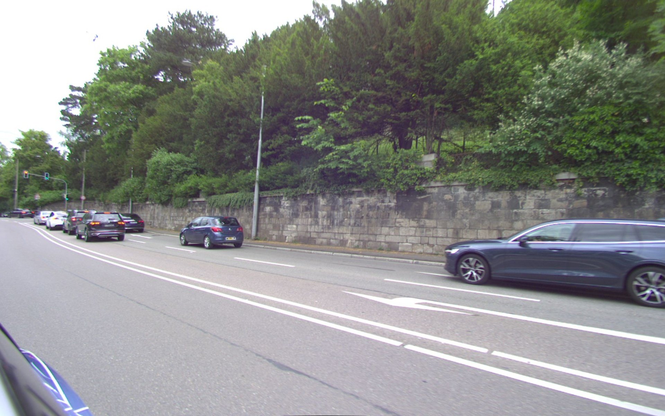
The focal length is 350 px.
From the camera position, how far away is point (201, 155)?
25507 millimetres

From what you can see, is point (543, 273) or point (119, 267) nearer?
point (543, 273)

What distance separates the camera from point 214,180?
2494cm

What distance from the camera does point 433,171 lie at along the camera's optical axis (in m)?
12.0

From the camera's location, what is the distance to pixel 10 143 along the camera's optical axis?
66.1 m

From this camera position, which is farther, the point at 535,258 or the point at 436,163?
the point at 436,163

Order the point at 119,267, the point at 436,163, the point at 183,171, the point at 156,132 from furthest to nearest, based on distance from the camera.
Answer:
the point at 156,132 > the point at 183,171 > the point at 436,163 > the point at 119,267

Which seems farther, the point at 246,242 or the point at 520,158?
the point at 246,242

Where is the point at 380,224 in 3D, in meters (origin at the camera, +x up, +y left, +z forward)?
(-0.66, -2.07, 13.41)

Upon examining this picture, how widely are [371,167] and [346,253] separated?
3.43m

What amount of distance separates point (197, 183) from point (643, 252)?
76.0 feet

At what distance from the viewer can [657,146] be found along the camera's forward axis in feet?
27.1

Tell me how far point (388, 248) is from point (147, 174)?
31.4m

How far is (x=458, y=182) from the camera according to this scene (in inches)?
448

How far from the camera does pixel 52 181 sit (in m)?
63.0

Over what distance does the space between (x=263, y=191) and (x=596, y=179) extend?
15.4 m

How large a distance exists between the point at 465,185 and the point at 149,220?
1183 inches

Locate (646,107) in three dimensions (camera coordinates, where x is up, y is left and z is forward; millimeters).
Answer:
(2257, -7498, 8107)

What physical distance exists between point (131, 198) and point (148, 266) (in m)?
29.2

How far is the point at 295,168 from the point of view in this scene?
55.7ft

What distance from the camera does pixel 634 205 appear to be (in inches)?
338

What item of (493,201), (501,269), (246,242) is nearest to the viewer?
(501,269)

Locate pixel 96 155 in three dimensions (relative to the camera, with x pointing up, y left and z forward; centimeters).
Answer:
(692, 3168, 4750)
